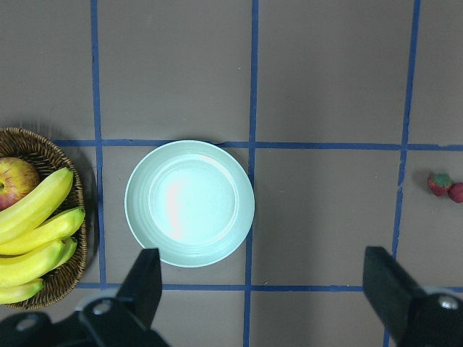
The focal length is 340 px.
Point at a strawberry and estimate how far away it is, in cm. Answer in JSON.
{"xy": [439, 182], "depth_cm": 51.2}
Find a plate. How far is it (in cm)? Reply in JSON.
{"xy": [189, 202], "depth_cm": 53.1}
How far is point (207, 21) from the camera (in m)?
0.501
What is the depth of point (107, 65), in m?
0.508
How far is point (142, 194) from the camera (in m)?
0.522
